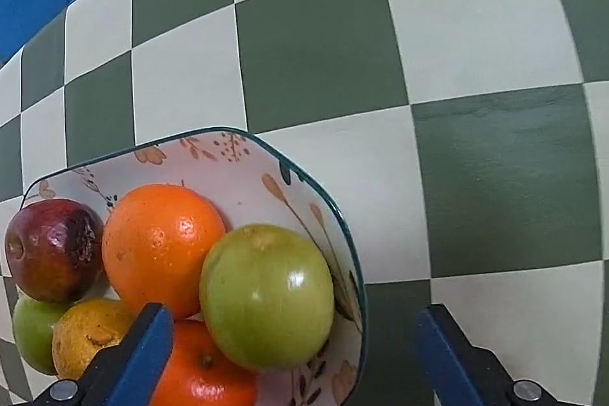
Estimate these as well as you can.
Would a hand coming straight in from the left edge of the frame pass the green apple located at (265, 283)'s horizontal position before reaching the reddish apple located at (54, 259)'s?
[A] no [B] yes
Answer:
[A] no
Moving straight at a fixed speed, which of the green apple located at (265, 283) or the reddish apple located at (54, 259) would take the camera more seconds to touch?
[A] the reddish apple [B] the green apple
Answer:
[A] the reddish apple
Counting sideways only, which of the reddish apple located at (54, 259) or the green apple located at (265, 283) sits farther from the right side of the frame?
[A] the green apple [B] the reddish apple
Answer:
[B] the reddish apple
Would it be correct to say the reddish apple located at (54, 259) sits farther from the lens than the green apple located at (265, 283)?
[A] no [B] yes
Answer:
[B] yes
